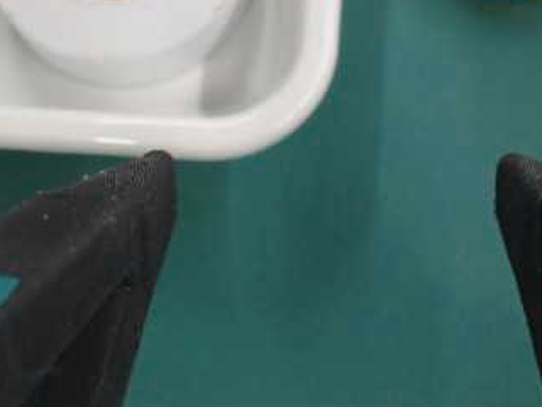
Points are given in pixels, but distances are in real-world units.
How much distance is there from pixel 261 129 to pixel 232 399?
0.215ft

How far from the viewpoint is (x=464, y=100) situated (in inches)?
11.05

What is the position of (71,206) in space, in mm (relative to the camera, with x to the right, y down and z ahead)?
(-22, 0, 119)

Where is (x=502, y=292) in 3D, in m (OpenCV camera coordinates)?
(0.057, 0.022, 0.264)

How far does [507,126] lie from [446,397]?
0.07 metres

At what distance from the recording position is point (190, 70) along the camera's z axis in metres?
0.29

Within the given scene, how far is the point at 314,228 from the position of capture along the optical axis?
0.27 metres

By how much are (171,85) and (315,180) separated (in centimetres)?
4.8

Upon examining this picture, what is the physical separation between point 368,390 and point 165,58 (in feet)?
0.32

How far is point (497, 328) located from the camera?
26.2 centimetres

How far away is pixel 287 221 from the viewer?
273mm

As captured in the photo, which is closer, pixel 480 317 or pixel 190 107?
pixel 480 317

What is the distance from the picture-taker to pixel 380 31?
288 millimetres

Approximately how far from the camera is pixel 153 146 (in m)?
0.25

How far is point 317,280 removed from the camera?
268mm

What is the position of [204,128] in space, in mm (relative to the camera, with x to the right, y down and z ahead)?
(-15, -17, 246)

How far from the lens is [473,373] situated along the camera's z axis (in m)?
0.26

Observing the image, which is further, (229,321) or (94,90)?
(94,90)

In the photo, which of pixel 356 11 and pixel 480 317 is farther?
pixel 356 11

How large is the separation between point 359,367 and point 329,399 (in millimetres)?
11
